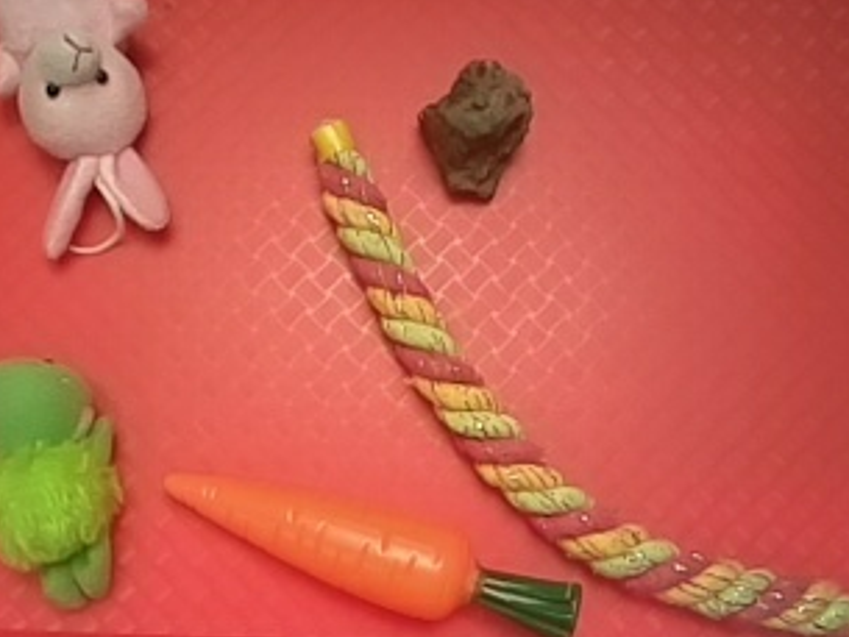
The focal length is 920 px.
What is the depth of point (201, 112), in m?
0.32
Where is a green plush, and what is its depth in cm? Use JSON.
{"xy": [40, 482], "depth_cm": 28.3}
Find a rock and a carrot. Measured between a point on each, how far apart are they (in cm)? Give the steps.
Rock: at (480, 126), depth ≈ 28.8 cm
Carrot: at (354, 549), depth ≈ 28.6 cm
Gap in the image plane ≈ 13.8 cm
Depth gap = 28.8 - 28.6 = 0.2 cm
Total distance = sqrt(gap in the image plane^2 + depth gap^2) = sqrt(13.8^2 + 0.2^2) = 13.8 cm
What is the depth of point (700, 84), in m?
0.31
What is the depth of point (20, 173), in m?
0.32
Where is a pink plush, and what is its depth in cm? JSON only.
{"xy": [73, 76], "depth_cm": 28.6}
